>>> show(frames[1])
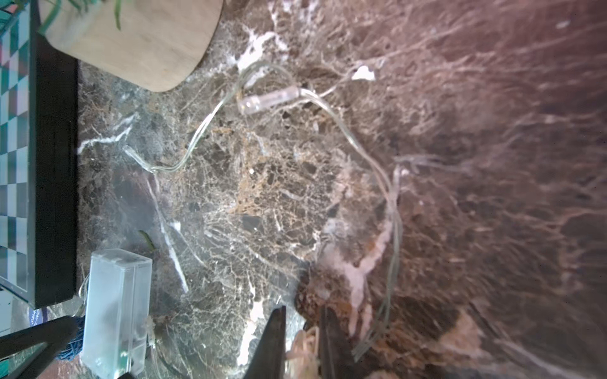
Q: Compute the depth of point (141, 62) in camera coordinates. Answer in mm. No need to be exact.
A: approx. 125 mm
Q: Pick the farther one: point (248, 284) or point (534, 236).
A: point (248, 284)
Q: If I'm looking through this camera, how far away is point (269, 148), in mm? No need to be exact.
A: approx. 110 mm
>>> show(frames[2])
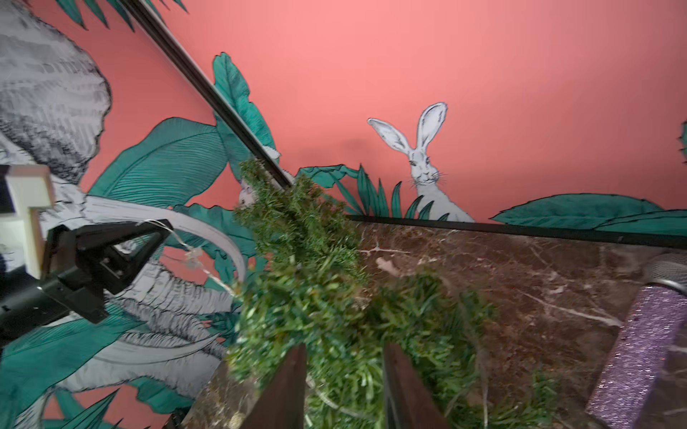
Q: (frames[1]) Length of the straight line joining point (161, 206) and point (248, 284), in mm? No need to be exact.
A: approx. 89 mm
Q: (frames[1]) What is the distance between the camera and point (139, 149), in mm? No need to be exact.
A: approx. 167 mm
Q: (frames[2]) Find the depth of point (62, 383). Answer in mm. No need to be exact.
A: approx. 543 mm
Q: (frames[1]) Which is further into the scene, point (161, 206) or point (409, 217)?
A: point (161, 206)
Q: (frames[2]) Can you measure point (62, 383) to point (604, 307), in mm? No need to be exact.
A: approx. 1069 mm
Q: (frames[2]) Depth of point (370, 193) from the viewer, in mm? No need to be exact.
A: approx. 721 mm
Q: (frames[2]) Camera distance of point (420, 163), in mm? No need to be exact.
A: approx. 546 mm
